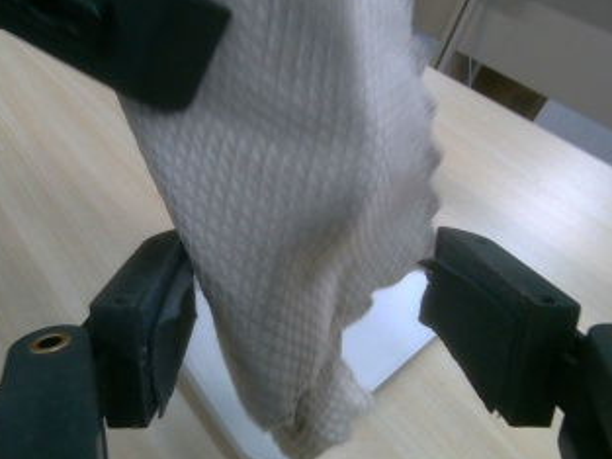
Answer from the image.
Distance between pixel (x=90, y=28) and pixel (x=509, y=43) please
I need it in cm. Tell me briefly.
Roughly 173.7 cm.
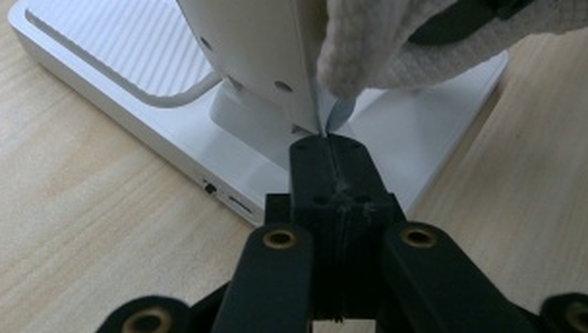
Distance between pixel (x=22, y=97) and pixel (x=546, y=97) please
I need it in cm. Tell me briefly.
Roughly 20.7 cm.
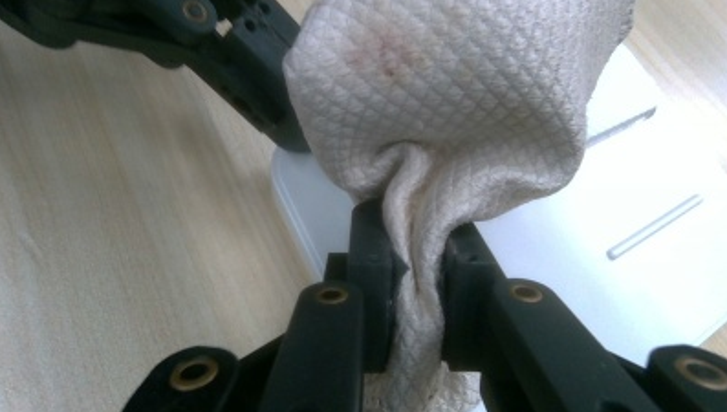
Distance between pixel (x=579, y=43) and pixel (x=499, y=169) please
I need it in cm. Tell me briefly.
Roughly 2.6 cm.
